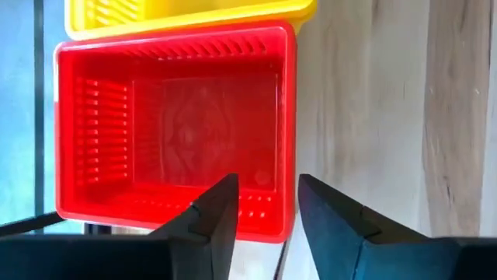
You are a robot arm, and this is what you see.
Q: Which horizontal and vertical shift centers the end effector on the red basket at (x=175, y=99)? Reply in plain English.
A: 8.1 centimetres left and 1.2 centimetres up, roughly.
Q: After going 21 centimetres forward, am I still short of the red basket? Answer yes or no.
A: No
